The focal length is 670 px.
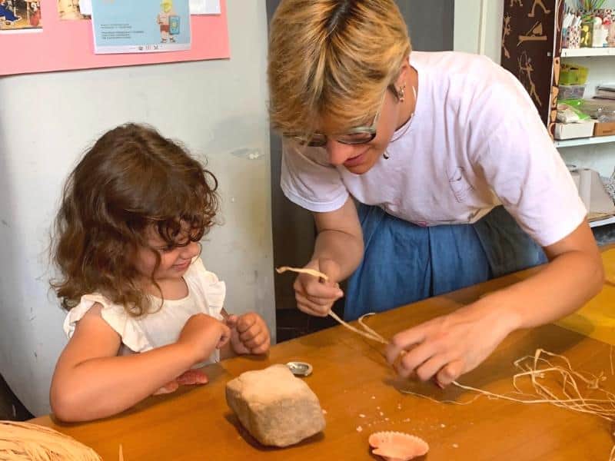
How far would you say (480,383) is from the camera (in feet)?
3.29

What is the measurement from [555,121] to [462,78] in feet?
5.12

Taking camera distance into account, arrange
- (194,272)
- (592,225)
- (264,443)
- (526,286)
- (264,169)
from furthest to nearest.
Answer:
(592,225) > (264,169) > (194,272) > (526,286) > (264,443)

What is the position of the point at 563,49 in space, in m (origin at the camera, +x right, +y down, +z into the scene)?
(0.95, -0.67, 2.50)

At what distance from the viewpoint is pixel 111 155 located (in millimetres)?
1102

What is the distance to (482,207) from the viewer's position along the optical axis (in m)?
1.32

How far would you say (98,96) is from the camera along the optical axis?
1702mm

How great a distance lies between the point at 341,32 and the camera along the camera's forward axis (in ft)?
3.03

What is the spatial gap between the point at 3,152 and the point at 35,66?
22 centimetres

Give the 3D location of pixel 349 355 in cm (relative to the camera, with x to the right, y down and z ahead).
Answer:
(7, 20, 109)

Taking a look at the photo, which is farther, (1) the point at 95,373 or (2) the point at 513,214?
(2) the point at 513,214

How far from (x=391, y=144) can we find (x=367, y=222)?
0.28 m

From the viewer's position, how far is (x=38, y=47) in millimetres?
1562

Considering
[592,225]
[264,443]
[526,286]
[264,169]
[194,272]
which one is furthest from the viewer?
[592,225]

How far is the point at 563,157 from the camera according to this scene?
3129 mm

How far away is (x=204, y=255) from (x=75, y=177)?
0.85 m

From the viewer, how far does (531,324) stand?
1.01 metres

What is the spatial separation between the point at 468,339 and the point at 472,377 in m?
0.12

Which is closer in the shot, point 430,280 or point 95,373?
point 95,373

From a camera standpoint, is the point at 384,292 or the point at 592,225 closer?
the point at 384,292

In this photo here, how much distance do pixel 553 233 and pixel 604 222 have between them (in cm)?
199

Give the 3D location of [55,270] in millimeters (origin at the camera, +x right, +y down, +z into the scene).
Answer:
(-654, 105, 1746)

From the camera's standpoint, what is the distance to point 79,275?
1148mm
